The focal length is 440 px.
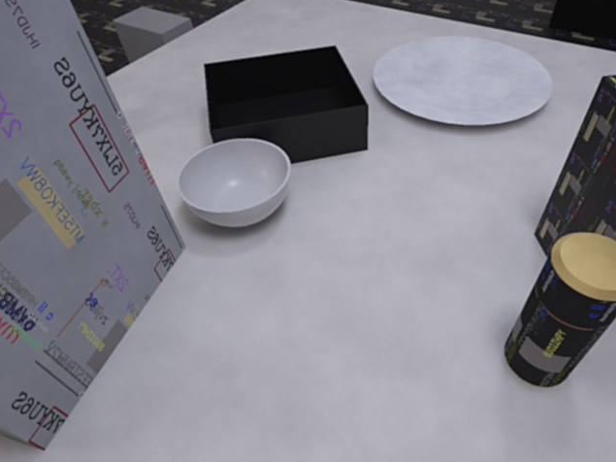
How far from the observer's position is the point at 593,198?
0.33 m

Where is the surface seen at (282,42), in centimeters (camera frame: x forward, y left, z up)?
(78.9, 4.3, 33.7)

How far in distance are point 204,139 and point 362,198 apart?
24.3 cm

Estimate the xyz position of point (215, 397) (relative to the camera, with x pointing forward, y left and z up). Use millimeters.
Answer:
(360, 73, -134)

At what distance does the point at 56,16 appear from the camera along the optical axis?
0.29 meters

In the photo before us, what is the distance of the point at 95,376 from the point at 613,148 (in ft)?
1.48

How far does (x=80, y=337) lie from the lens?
1.176ft

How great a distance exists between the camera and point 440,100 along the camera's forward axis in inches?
24.29

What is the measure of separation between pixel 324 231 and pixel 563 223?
23.5cm

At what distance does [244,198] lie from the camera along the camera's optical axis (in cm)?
51.2

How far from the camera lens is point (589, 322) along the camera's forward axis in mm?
255

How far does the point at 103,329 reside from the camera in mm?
381

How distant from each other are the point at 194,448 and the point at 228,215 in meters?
0.20

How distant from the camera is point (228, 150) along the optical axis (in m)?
0.52

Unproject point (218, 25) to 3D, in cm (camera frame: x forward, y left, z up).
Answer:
(85.5, 16.8, 39.2)

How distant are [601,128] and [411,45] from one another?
18.47 inches

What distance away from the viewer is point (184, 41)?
2.684ft
